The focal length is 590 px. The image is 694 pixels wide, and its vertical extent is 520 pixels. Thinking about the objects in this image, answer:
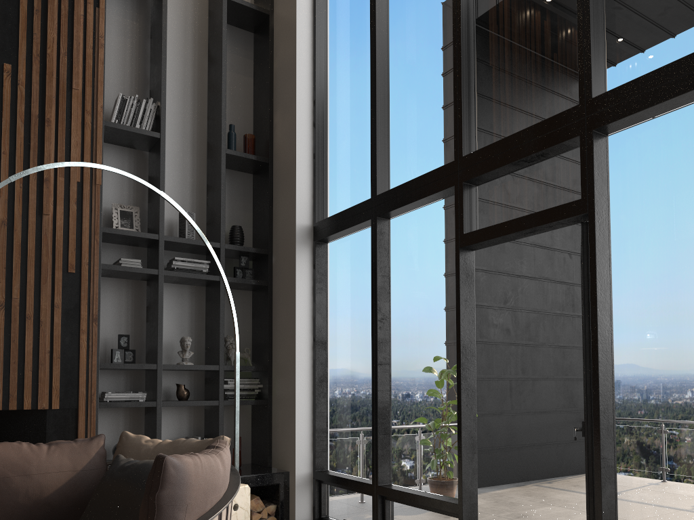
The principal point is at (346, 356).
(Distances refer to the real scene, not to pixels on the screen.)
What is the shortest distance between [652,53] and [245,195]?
3.63 metres

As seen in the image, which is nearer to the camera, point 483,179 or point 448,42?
point 483,179

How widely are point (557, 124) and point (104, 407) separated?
3542 millimetres

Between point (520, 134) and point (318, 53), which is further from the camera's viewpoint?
point (318, 53)

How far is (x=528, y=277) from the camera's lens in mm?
7352

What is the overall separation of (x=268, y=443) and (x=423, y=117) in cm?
287

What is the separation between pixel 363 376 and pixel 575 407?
4.40 meters

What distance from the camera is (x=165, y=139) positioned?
15.5 feet

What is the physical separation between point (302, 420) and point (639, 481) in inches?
108

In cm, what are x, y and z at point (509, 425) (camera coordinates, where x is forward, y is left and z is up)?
(705, -193, -82)

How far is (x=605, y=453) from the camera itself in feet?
9.00

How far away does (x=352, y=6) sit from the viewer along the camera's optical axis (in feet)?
15.6

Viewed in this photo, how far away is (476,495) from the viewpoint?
3.51 metres

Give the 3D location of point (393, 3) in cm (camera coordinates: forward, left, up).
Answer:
(430, -34, 257)

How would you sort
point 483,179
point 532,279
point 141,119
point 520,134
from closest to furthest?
point 520,134 → point 483,179 → point 141,119 → point 532,279

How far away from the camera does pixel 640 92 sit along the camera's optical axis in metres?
2.61

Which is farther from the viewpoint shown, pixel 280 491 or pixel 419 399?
pixel 280 491

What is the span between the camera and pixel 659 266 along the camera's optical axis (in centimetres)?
262

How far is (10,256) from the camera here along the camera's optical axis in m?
3.97

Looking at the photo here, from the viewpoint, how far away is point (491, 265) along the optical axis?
276 inches

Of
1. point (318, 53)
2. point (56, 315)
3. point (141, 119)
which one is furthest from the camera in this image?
point (318, 53)

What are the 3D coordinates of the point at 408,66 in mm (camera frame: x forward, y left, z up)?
(4139, -428, 2029)

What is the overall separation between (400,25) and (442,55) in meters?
0.61
